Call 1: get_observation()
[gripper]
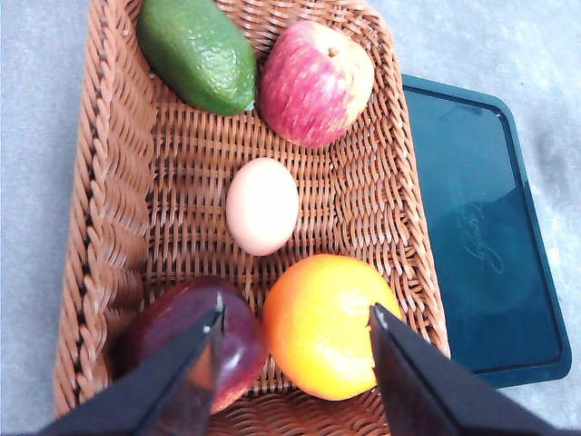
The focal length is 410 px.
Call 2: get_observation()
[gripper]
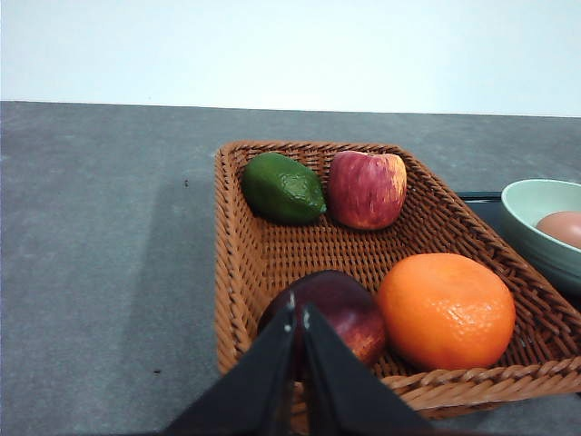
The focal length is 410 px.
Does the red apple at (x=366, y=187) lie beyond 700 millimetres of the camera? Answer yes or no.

no

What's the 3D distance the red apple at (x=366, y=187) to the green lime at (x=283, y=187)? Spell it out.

seventy millimetres

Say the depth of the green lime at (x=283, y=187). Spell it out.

three hundred fifty-two millimetres

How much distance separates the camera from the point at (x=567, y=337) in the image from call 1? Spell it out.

three hundred seventy-six millimetres

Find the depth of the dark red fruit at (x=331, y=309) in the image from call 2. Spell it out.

two hundred seven millimetres

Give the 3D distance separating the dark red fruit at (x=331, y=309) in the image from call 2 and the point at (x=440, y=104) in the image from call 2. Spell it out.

six hundred sixty-three millimetres

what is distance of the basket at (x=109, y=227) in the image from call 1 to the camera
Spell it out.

one hundred ninety-one millimetres

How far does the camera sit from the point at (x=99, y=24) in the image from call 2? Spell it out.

five hundred ninety-six millimetres

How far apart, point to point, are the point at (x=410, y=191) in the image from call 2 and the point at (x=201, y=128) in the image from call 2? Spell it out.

three hundred forty-nine millimetres

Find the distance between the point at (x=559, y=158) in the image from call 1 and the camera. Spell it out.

four hundred sixty millimetres

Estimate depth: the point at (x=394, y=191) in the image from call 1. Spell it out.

two hundred seventy-three millimetres

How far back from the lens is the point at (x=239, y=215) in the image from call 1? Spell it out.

two hundred thirty-seven millimetres

